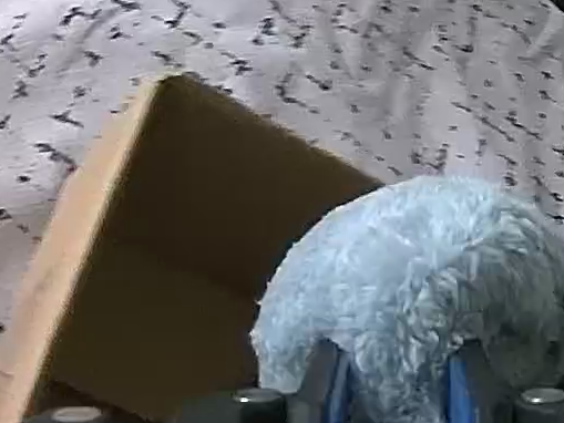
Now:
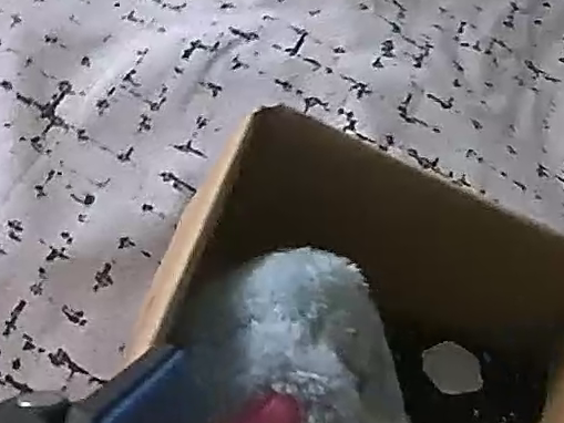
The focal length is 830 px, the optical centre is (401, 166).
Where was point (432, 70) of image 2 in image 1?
[311, 51]
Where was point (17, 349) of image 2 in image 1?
out of view
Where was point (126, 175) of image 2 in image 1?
[2, 144]
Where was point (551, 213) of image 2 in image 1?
hidden
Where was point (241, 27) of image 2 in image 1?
out of view
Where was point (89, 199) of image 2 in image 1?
out of view
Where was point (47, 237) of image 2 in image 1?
out of view
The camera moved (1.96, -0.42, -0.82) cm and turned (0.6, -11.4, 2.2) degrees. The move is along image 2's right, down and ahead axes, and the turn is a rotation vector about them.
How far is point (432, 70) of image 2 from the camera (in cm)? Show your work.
In image 1: (311, 51)
Lens distortion: small
With the camera's turn undone = (311, 51) rotated by (-0.6, 11.4, -2.2) degrees = (472, 60)
Parallax in x = 472 - 432 = 40 px
Pixels from centre = 472 - 401 = 71 px
Depth = (focal length × move right - pixels from centre × move ahead) / parallax = (830 × 1.96 - 71 × (-0.82)) / 40 = (1626.8 - (-58.22)) / 40 = 1685.02 / 40 = 42.1 cm
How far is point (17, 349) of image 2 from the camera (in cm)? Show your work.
In image 1: out of view, so can't triangulate
Estimated depth ≈ 26.4 cm
